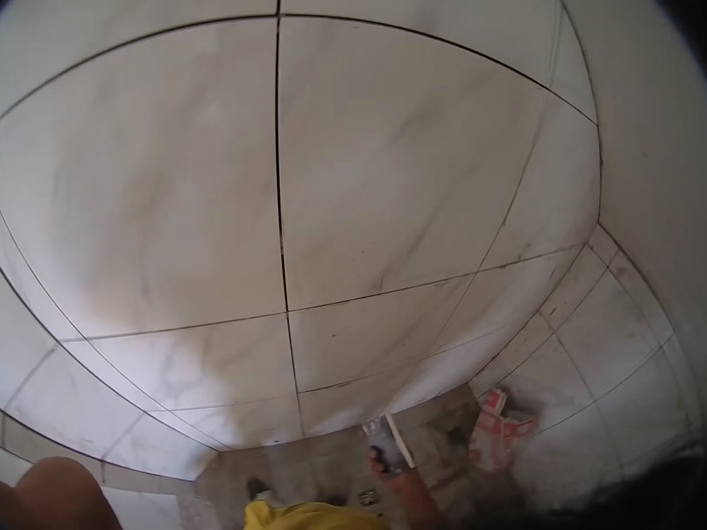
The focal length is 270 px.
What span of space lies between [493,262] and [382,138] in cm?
41.8

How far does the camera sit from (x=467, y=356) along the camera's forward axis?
3.460 ft

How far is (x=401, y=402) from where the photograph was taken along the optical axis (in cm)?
117.1

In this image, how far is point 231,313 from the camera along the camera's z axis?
37.5cm

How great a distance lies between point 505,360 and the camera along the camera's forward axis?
1268 mm

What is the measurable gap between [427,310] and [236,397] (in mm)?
528

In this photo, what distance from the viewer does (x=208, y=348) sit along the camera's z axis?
16.66 inches

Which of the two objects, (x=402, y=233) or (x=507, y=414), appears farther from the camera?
(x=507, y=414)

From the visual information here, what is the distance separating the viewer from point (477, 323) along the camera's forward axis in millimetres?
804

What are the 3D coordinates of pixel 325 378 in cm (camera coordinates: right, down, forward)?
(-7.2, 30.2, 68.0)

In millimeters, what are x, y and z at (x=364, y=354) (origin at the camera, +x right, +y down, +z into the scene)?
(29, 219, 649)

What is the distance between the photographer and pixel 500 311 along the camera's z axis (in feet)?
2.741

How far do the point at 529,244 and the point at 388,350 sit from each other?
452 mm

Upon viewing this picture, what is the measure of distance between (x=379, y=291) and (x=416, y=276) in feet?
0.249

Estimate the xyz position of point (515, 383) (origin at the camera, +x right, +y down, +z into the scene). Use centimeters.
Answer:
(77.2, 54.9, 103.6)

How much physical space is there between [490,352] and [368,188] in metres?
1.235

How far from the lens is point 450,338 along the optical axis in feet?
2.562

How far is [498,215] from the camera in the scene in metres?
0.436

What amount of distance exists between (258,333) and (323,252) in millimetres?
203
